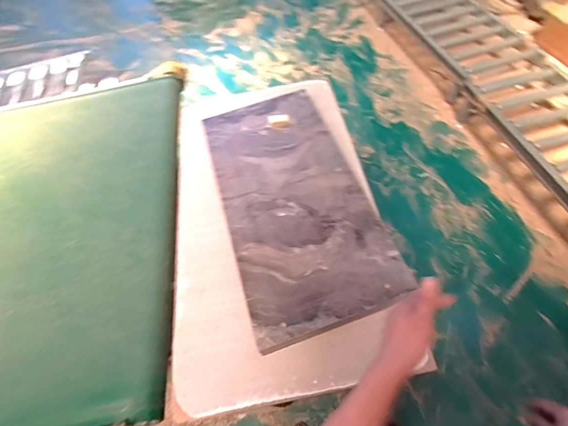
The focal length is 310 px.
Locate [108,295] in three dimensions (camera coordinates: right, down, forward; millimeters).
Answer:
(-429, 202, 789)

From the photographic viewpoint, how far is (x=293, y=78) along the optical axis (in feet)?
8.407

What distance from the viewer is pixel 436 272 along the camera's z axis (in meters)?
1.538

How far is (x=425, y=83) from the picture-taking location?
90.28 inches

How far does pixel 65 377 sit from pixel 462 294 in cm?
156.3

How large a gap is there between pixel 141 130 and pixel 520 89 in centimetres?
240.0

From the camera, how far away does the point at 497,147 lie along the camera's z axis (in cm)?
190.2

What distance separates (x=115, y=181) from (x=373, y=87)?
197.3 cm

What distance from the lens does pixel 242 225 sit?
819 millimetres

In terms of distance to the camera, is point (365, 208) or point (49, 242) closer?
point (365, 208)

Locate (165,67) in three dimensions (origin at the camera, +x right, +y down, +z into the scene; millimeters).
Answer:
(-475, -586, 1305)

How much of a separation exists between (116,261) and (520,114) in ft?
8.655

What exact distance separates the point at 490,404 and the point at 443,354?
245 millimetres

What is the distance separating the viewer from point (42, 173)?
3.511 ft

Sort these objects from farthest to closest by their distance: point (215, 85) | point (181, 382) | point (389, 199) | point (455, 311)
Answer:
point (215, 85) → point (389, 199) → point (455, 311) → point (181, 382)

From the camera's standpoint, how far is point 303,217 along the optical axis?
81.2 centimetres

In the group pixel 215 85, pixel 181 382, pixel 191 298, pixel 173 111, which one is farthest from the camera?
pixel 215 85

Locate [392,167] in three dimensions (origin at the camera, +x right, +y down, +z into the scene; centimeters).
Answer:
(67.6, -27.8, 190.8)

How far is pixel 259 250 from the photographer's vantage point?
76.7cm

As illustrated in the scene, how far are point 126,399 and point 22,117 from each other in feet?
3.801

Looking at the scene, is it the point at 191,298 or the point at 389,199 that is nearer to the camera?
the point at 191,298

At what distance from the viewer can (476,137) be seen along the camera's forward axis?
194.4 cm

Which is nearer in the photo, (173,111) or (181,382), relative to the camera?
(181,382)
